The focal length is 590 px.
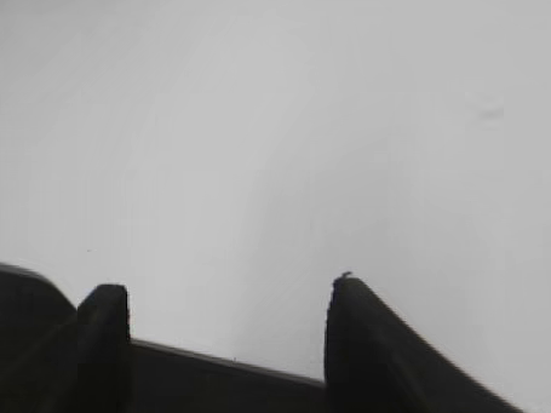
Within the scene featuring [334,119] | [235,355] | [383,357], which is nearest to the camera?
[383,357]

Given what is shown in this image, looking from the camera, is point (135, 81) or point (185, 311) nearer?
point (185, 311)

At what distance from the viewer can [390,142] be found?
1.204 feet

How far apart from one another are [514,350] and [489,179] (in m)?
0.098

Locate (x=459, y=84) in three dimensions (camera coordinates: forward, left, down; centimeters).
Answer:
(38.2, -11.5, -7.7)

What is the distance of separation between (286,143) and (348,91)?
0.054 meters

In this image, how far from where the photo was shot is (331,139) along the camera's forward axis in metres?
0.367

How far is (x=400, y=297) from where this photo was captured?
0.330 m

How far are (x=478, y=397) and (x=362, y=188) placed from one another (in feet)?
0.910

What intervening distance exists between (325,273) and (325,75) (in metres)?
0.131

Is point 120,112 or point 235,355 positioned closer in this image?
point 235,355

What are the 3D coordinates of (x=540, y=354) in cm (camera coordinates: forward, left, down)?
(32.0, -13.7, 7.6)

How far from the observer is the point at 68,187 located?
354mm

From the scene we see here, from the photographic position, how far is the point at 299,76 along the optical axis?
1.260 feet

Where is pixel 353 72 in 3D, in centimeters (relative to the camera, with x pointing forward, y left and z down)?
(38.5, -4.9, -8.6)

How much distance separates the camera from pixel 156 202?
351 mm

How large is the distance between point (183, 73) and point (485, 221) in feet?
0.675

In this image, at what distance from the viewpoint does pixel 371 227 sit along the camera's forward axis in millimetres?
346

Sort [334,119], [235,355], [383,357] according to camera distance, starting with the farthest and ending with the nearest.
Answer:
[334,119] > [235,355] > [383,357]

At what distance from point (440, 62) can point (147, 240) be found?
21.6cm

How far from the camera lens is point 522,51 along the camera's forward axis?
1.284 feet

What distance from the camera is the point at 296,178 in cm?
35.7

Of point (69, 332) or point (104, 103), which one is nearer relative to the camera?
point (69, 332)
